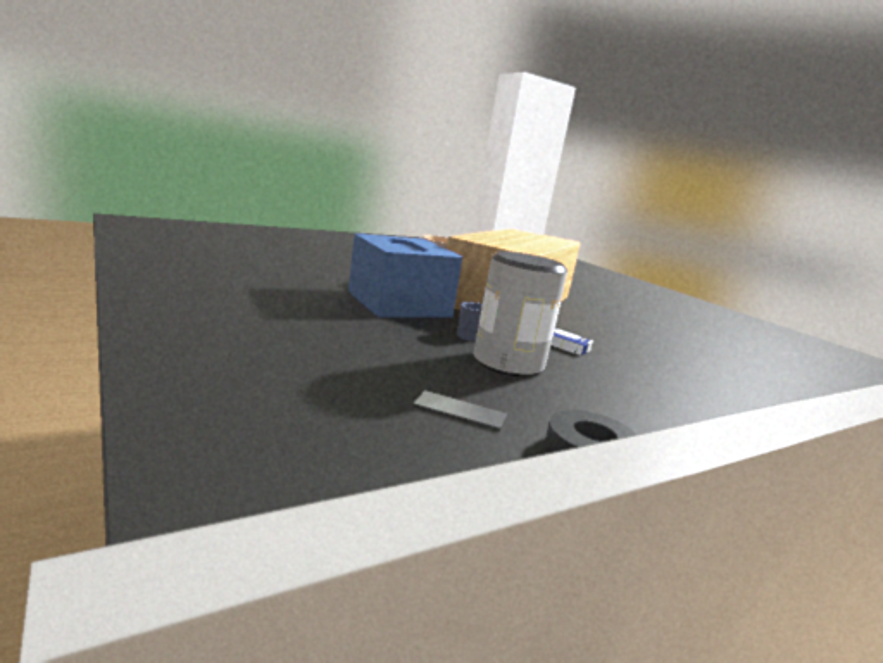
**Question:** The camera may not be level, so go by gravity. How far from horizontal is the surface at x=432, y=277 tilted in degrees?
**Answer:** 90

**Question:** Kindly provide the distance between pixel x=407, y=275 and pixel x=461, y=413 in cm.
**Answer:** 25.9

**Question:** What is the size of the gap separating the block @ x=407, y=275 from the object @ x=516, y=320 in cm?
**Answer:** 11.4

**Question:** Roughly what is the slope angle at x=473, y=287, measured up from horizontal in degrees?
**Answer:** 90

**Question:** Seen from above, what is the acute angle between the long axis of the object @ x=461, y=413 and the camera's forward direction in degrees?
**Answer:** 76

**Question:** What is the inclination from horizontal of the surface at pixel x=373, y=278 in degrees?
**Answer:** 89

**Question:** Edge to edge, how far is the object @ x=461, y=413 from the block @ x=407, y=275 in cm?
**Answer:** 20.9

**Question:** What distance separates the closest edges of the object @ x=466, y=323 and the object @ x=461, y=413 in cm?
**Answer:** 16.7

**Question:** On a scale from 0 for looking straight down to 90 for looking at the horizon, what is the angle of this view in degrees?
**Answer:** 72

